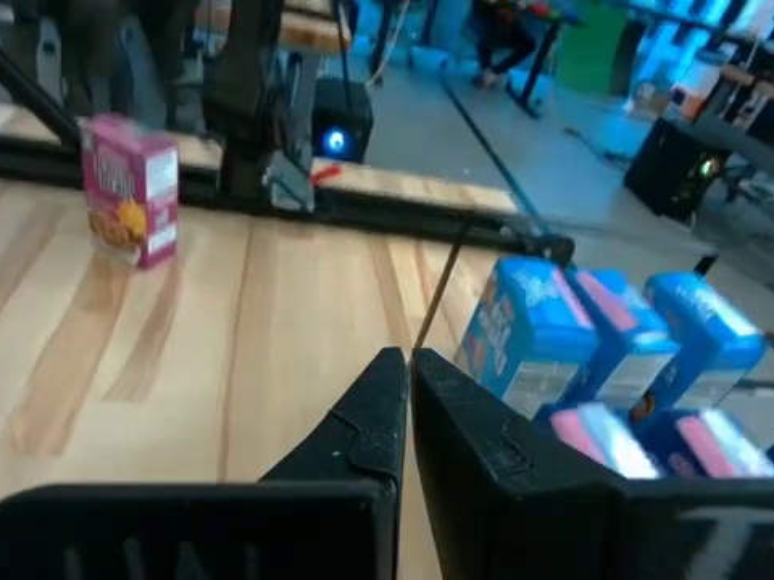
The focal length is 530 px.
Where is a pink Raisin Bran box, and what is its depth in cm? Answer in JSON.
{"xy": [129, 153], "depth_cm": 43.1}
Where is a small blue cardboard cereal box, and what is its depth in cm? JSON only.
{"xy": [529, 337], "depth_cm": 28.4}
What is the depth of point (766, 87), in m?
2.964
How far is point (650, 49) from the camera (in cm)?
448.3
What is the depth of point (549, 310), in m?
0.292
